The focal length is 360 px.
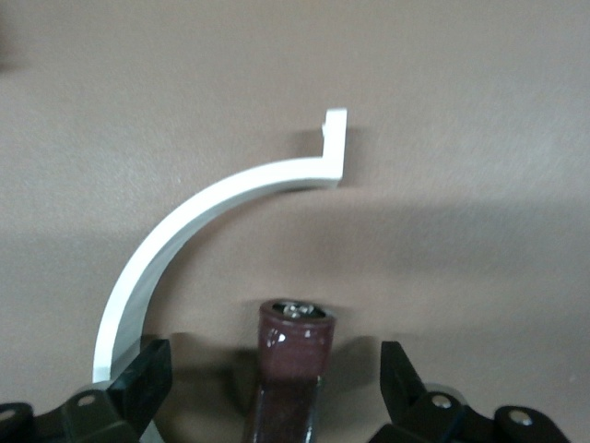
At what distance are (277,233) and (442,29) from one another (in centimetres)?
11.0

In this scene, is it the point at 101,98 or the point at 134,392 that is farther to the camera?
the point at 101,98

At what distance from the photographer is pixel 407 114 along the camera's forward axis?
150 millimetres

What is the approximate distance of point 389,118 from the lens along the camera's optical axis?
0.492 ft

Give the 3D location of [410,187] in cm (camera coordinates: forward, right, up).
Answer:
(15.1, 4.8, 1.6)

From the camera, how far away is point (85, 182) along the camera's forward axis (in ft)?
0.498

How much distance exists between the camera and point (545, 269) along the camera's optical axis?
0.499ft

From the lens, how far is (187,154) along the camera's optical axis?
0.151 meters

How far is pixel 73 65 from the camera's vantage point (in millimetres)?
150

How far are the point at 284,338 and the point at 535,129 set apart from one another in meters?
0.134

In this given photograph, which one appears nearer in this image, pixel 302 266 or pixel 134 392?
pixel 134 392

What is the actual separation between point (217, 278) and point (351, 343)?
0.211 ft

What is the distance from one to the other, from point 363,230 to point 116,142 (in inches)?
4.39

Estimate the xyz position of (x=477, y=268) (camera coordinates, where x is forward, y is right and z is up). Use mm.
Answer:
(152, 77, -18)

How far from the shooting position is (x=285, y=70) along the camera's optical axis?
14.9 cm

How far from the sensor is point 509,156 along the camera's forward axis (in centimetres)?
15.0

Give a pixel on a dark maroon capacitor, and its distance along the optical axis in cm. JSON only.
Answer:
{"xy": [293, 344], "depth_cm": 12.7}

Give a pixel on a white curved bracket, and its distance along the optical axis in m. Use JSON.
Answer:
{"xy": [198, 217], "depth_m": 0.129}
